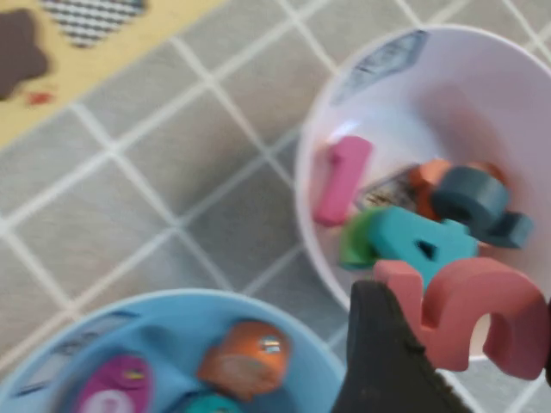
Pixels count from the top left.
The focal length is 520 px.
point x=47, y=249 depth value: 0.192 metres
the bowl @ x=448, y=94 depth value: 0.222 metres
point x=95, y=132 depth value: 0.203 metres
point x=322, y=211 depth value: 0.205 metres
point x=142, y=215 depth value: 0.201 metres
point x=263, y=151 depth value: 0.216 metres
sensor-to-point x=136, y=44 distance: 0.211 metres
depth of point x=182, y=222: 0.204 metres
